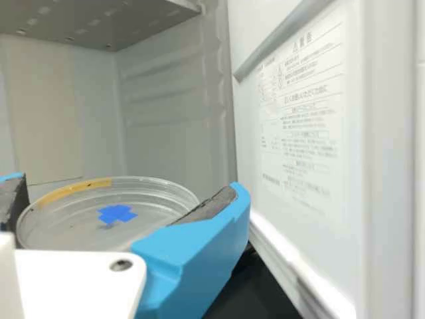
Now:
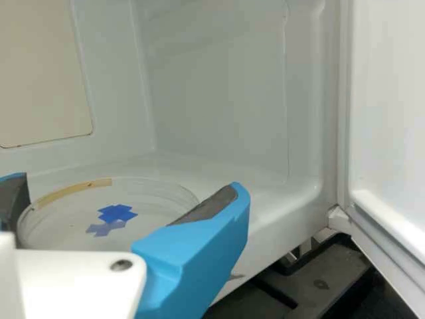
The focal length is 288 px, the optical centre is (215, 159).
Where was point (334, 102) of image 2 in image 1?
[234, 159]
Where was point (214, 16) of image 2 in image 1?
[173, 107]
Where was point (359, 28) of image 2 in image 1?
[238, 127]
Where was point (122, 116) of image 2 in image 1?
[106, 162]
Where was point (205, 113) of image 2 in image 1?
[166, 162]
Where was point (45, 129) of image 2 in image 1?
[53, 170]
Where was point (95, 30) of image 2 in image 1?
[93, 106]
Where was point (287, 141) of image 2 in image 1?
[213, 179]
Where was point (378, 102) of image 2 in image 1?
[245, 160]
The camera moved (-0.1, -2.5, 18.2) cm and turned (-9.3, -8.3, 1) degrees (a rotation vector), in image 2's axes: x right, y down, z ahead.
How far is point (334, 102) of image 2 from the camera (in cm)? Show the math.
Same point in image 1: (234, 159)
Lens distortion: small
With the camera's turn undone = (234, 159) rotated by (9.3, 8.3, -1) degrees = (277, 111)
Disparity in x = 277 - 334 = -57 px
Pixels from centre = 277 - 215 = 62 px
Depth = (focal length * move right - pixels from centre * move ahead) / disparity = (288 * (-0.1) - 62 * 18.2) / (-57) = (-28.8 - 1128.4) / (-57) = -1157.2 / (-57) = 20.3 cm
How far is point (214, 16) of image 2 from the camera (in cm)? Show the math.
Same point in image 1: (173, 107)
Lens distortion: small
With the camera's turn undone = (173, 107) rotated by (9.3, 8.3, -1) degrees = (213, 58)
Disparity in y = 58 - 16 = 42 px
Pixels from centre = 58 - 159 = -101 px
Depth = (focal length * move down - pixels from centre * move ahead) / disparity = (288 * (-2.5) - (-101) * 18.2) / 42 = (-720 - (-1838.2)) / 42 = 1118.2 / 42 = 26.6 cm
